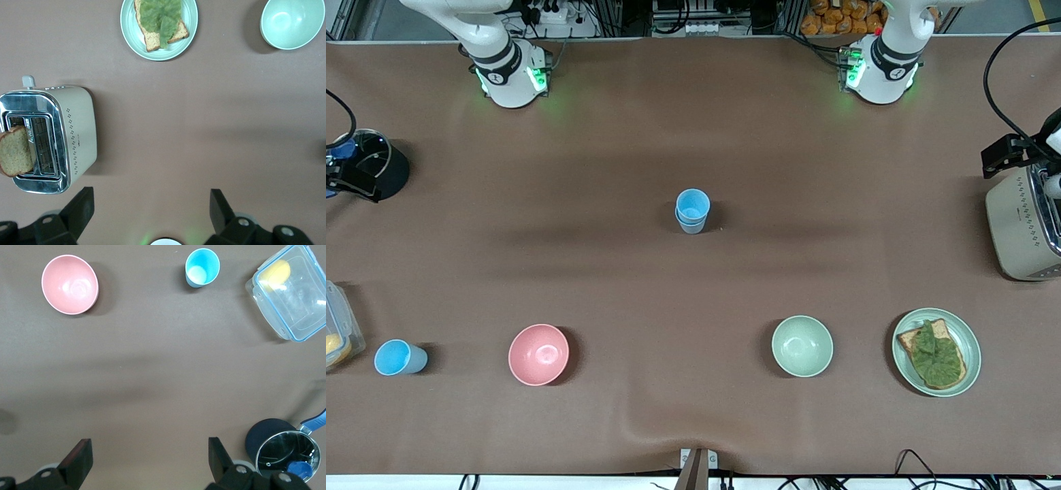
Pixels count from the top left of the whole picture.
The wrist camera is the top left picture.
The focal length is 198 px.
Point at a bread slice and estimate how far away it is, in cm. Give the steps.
Pixel: (16, 150)
Edge pixels: (10, 128), (17, 174)
Span in pixels = √((17 − 10)² + (174 − 128)²) = 47 px
Actual span ≈ 10.7 cm
Depth = focal length × actual span / span in pixels = 198 × 10.7 / 47 = 45.1 cm
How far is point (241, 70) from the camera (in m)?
0.534
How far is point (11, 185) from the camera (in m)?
0.697
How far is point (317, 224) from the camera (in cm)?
62.4
